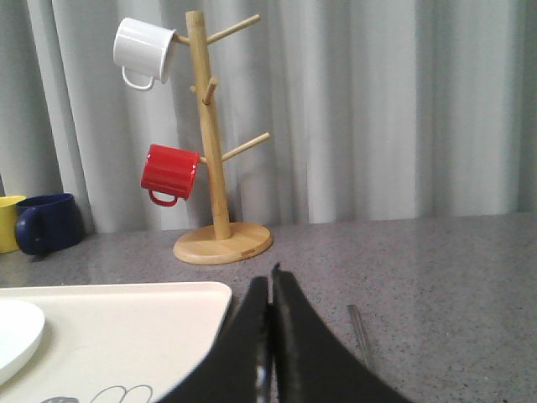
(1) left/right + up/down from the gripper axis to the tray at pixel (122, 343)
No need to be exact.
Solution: 6 in left; 8 in down.
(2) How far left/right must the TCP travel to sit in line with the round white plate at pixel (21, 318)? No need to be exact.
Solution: 10 in left.
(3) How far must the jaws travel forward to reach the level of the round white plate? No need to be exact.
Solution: 11 in.
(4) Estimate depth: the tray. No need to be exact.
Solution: 16 in.
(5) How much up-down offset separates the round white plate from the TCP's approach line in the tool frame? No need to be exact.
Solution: 8 in down.
